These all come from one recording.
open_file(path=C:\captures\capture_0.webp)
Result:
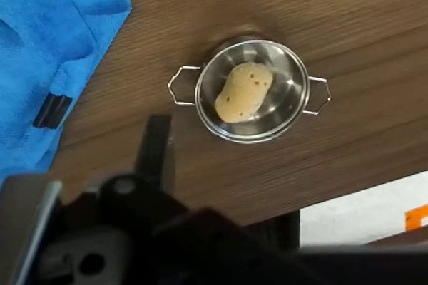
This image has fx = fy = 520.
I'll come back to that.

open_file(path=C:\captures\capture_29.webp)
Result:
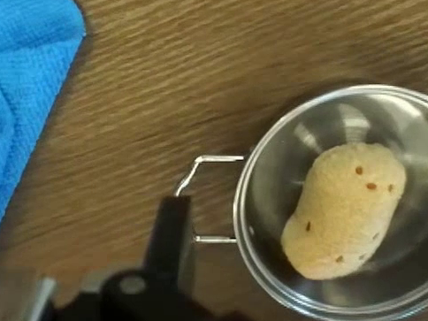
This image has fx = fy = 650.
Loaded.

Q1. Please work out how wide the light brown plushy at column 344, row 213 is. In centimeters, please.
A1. about 3.8 centimetres

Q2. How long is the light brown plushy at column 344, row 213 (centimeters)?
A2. about 6.2 centimetres

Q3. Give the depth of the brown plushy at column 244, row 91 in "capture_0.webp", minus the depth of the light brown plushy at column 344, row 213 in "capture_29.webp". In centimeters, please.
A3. 20.3 centimetres

